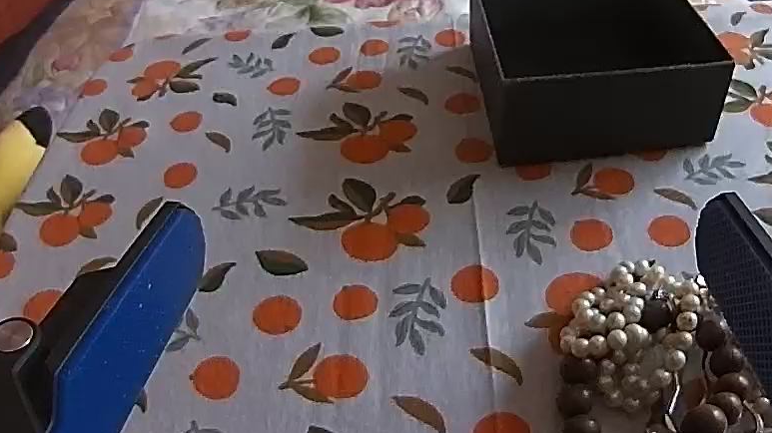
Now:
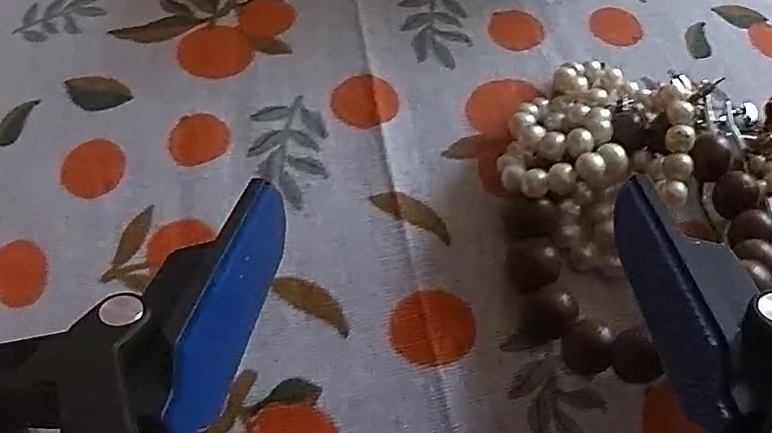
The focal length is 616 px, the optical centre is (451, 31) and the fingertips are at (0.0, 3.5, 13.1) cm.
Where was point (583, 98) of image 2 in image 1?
[629, 289]
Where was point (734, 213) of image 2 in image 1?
[721, 373]
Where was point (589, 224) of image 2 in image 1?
[619, 377]
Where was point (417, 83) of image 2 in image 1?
[513, 273]
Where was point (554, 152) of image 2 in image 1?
[598, 327]
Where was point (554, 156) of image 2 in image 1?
[597, 330]
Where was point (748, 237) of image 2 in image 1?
[725, 391]
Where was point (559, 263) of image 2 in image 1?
[592, 401]
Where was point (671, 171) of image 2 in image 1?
[677, 343]
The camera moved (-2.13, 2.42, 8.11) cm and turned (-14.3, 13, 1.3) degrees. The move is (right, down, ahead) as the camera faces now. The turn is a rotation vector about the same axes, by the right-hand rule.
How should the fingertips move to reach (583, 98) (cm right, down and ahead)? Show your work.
In image 1: (629, 289)
Lens distortion: too large to triangulate
Depth by eye: about 18.4 cm
Right of the camera = (x - centre x) * depth / focal length = (583 - 451) * 18.4 / 616 = 3.9 cm
Down from the camera = (y - centre y) * depth / focal length = (98 - 31) * 18.4 / 616 = 2.0 cm
Offset = (right, down, depth) - fingertips = (3.9, 2.0, 18.4) - (0.0, 3.5, 13.1) = (3.9, -1.5, 5.3) cm
Between the fingers? no
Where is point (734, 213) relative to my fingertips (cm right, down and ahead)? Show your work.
In image 1: (721, 373)
Lens distortion: too large to triangulate
Depth by eye: about 14.8 cm
Right of the camera: about 7.6 cm
Down from the camera: about 4.9 cm
Offset = (right, down, depth) - fingertips = (7.6, 4.9, 14.8) - (0.0, 3.5, 13.1) = (7.6, 1.4, 1.7) cm
Between the fingers? no
